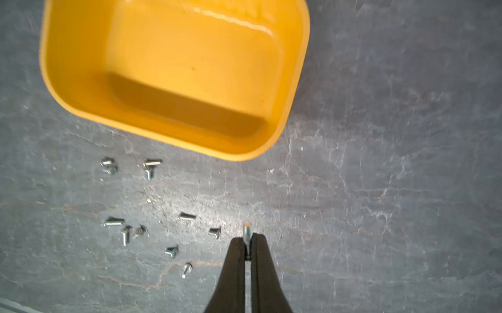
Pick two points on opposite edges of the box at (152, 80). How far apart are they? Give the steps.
Real span ≈ 24.4 cm
Edges: (44, 80), (298, 80)
Span in pixels = 298 - 44 = 254 px
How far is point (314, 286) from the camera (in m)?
0.249
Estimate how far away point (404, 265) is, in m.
0.242
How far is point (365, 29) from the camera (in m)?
0.218
